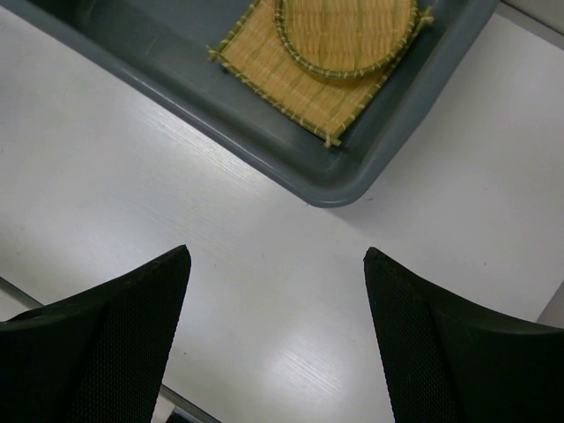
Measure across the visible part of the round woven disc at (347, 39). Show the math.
Real span ~ 15.8 cm
Edges: (280, 39), (407, 39)
Apparent span = 407 - 280 = 127 px
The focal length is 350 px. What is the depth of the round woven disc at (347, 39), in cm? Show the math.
Distance = focal length * real span / apparent span = 350 * 15.8 / 127 = 43.5 cm
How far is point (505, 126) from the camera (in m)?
0.470
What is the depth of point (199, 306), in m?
0.502
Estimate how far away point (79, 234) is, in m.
0.512
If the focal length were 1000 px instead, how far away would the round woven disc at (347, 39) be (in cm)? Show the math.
Distance = focal length * real span / apparent span = 1000 * 15.8 / 127 = 124.4 cm
